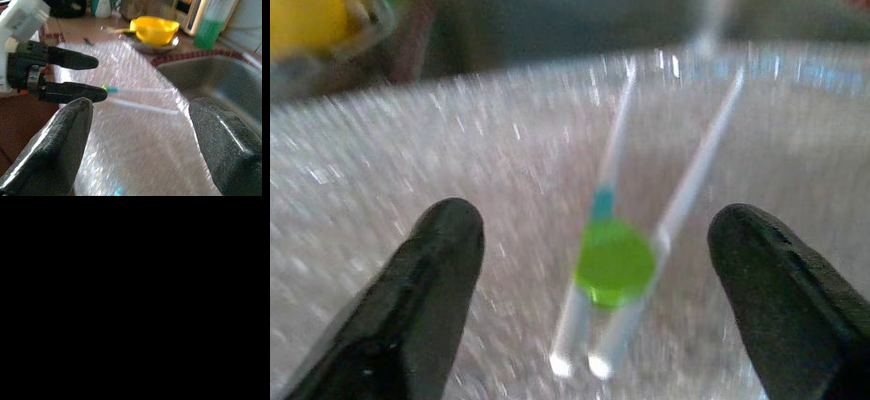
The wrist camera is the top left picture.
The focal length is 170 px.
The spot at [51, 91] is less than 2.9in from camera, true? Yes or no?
no
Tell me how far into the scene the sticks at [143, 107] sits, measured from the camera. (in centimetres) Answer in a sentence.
The estimated depth of the sticks at [143, 107] from the camera is 24.8cm.
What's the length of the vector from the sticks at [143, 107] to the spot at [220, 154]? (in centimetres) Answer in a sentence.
The actual distance between the sticks at [143, 107] and the spot at [220, 154] is close to 17.9cm.
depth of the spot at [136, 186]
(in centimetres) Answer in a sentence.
Relative to the camera, the spot at [136, 186] sits at a depth of 16.8cm.
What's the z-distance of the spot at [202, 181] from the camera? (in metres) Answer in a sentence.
The estimated depth of the spot at [202, 181] from the camera is 0.173m.
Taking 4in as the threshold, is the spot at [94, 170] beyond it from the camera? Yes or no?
yes
